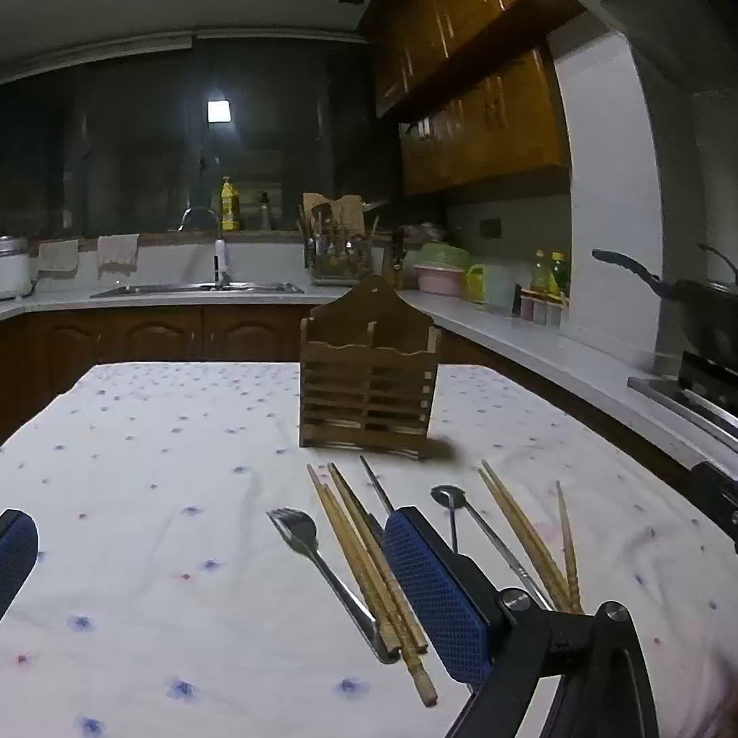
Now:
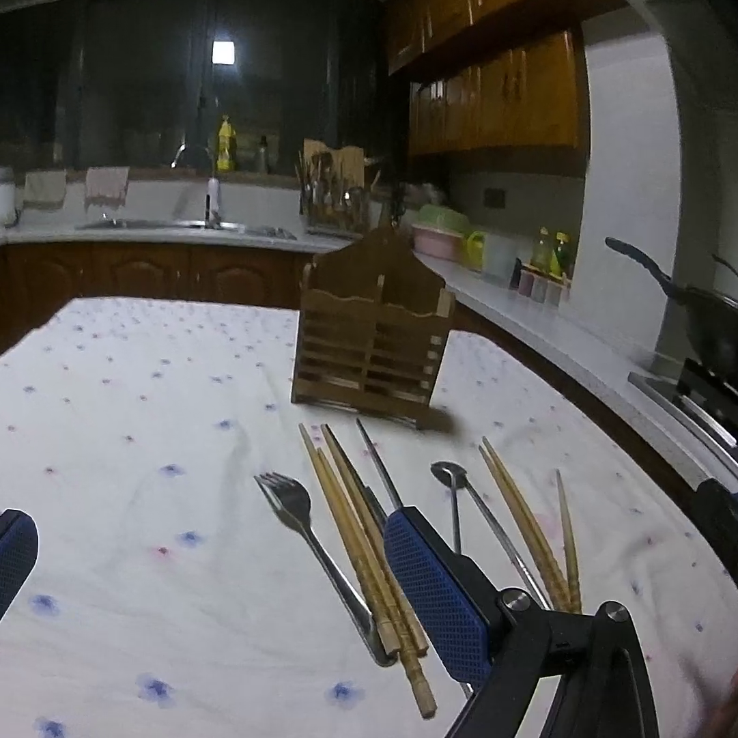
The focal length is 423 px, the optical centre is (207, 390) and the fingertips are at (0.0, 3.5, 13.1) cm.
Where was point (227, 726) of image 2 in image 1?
[246, 719]
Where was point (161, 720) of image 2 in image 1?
[186, 715]
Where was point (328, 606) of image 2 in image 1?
[334, 615]
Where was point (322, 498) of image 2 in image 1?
[328, 525]
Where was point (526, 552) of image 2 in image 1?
[526, 559]
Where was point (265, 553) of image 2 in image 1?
[278, 573]
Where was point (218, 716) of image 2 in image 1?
[238, 709]
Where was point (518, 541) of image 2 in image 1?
[517, 550]
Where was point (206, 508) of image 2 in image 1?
[224, 540]
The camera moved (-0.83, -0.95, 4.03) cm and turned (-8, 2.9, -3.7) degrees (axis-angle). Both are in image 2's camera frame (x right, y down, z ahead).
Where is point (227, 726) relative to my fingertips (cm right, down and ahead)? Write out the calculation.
In image 1: (246, 719)
Lens distortion: significant, but it mostly cancels in the depth
Corrected for the turn = (246, 719) rotated by (8, -2.9, 3.7) degrees = (204, 633)
Disparity in y = 633 - 726 = -93 px
Pixels from centre = 633 - 390 = 243 px
Depth = (focal length × move down - pixels from centre × move ahead) / disparity = (423 × (-0.95) - 243 × 4.03) / (-93) = (-401.85 - 979.29) / (-93) = -1381.14 / (-93) = 14.9 cm
Right of the camera ≈ 0.9 cm
Down from the camera ≈ 15.5 cm
Offset = (right, down, depth) - fingertips = (0.9, 15.5, 14.9) - (0.0, 3.5, 13.1) = (0.9, 12.0, 1.8) cm
Would the fingertips close on that exact spot? no
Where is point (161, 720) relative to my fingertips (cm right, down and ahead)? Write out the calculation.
In image 1: (186, 715)
Lens distortion: significant, but it mostly cancels in the depth
Corrected for the turn = (186, 715) rotated by (8, -2.9, 3.7) degrees = (150, 628)
Disparity in y = 628 - 720 = -92 px
Pixels from centre = 628 - 390 = 238 px
Depth = (focal length × move down - pixels from centre × move ahead) / disparity = (423 × (-0.95) - 238 × 4.03) / (-92) = (-401.85 - 959.14) / (-92) = -1360.99 / (-92) = 14.8 cm
Right of the camera ≈ -2.1 cm
Down from the camera ≈ 15.0 cm
Offset = (right, down, depth) - fingertips = (-2.1, 15.0, 14.8) - (0.0, 3.5, 13.1) = (-2.1, 11.5, 1.7) cm
Would the fingertips close on that exact spot? no
